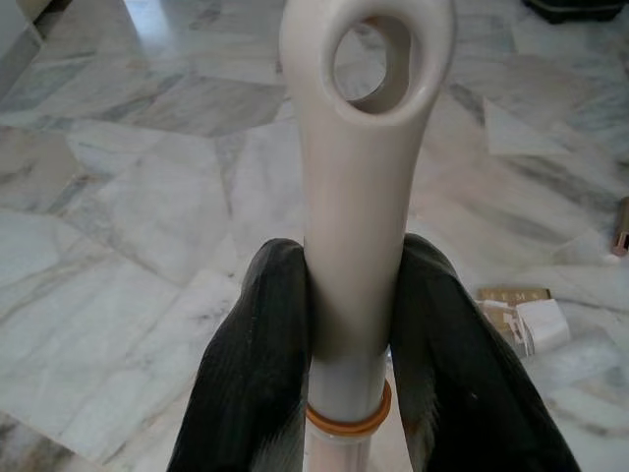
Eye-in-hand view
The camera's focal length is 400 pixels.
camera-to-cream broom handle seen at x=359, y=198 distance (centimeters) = 6.9
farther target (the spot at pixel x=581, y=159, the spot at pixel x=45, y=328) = spot at pixel x=581, y=159
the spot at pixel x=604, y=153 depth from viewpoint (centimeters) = 110.7
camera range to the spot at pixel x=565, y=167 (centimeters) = 108.5
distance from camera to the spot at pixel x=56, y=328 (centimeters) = 88.6
